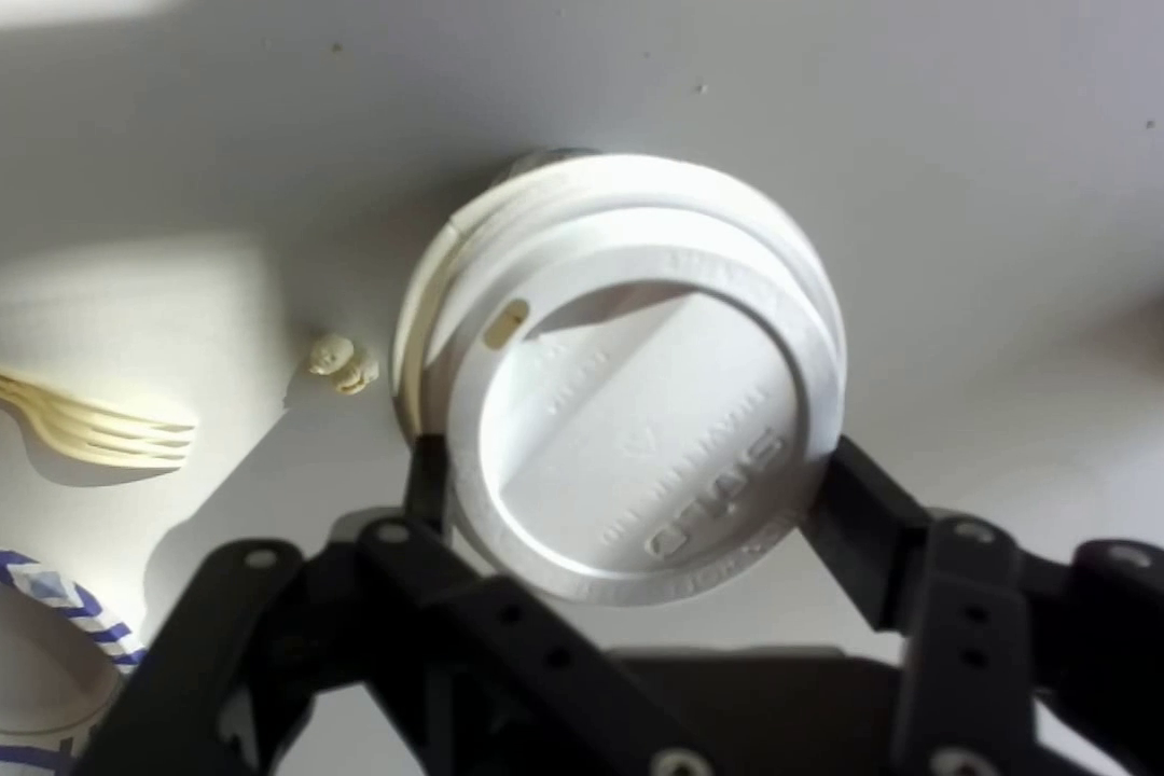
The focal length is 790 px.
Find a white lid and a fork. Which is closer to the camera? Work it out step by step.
White lid: at (648, 419), depth ≈ 15.0 cm
Fork: at (75, 419), depth ≈ 28.1 cm
Compare the depths: 15.0 < 28.1
Closer to the camera: white lid
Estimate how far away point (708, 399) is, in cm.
14.8
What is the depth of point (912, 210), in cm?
26.6
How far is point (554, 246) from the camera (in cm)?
14.1
